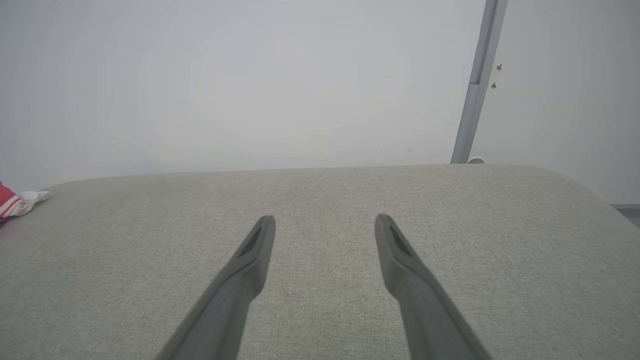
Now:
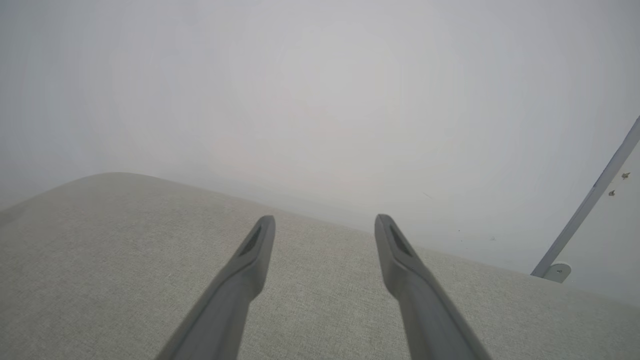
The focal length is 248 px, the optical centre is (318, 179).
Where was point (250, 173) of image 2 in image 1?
[191, 152]
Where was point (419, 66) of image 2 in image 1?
[303, 13]
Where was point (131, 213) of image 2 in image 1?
[82, 204]
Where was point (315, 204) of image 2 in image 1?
[259, 163]
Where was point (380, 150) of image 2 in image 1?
[296, 97]
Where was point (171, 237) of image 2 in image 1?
[123, 208]
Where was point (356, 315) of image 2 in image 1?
[286, 210]
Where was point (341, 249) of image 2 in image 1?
[274, 177]
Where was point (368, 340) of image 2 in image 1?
[296, 220]
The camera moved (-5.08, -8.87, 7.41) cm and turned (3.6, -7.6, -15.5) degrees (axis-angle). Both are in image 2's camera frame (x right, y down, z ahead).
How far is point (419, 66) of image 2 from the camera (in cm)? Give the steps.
Same point in image 1: (303, 13)
Lens distortion: small
Corrected for the turn = (303, 13) rotated by (-3.6, 7.6, 15.5) degrees = (377, 39)
Shift in x = 377 - 419 = -42 px
Pixels from centre = 377 - 318 = 59 px
Depth = (focal length · move right - pixels from centre · move ahead) / shift = (248 · (-5.08) - 59 · 7.41) / (-42) = (-1259.84 - 437.19) / (-42) = -1697.03 / (-42) = 40.4 cm
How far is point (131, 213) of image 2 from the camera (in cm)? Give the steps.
Same point in image 1: (82, 204)
Lens distortion: too large to triangulate
Estimated depth ≈ 39.7 cm
